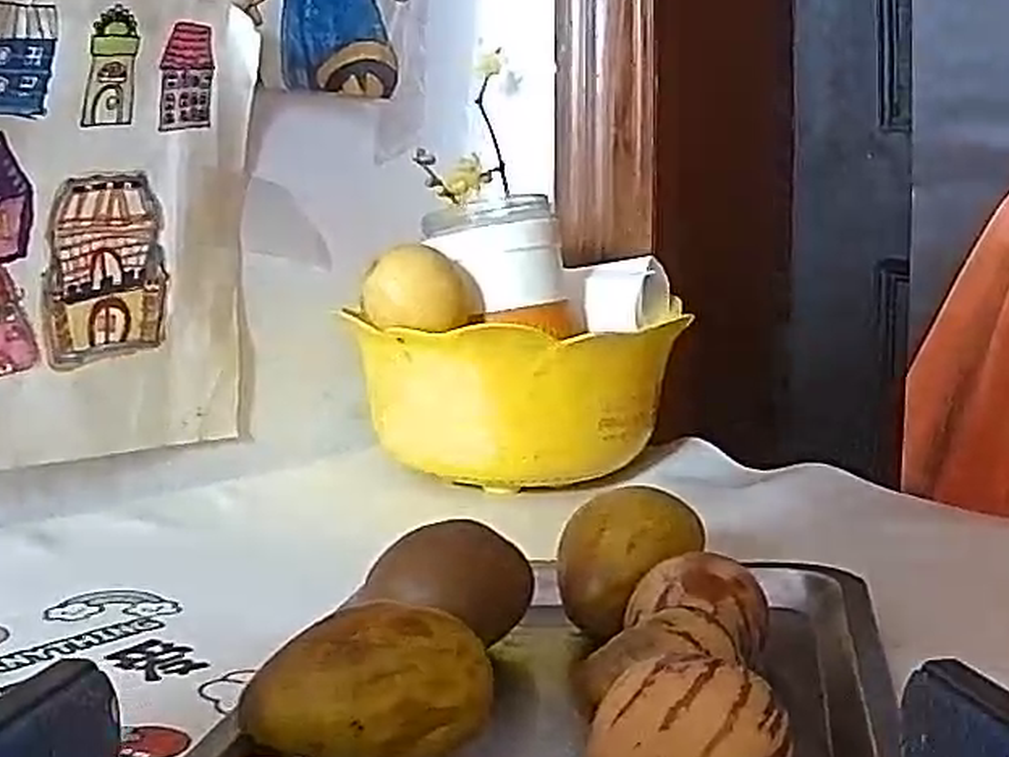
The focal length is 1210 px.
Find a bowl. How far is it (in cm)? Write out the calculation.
Location: (490, 406)
Edges: (369, 401), (659, 394)
Apparent span = √((659 - 369)² + (401 - 394)²) = 290 px
Physical span ≈ 16.5 cm
Depth = focal length · physical span / apparent span = 1210 · 16.5 / 290 = 68.8 cm
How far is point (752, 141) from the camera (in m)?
0.901
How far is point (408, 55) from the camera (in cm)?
79.5
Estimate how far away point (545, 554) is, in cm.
58.2
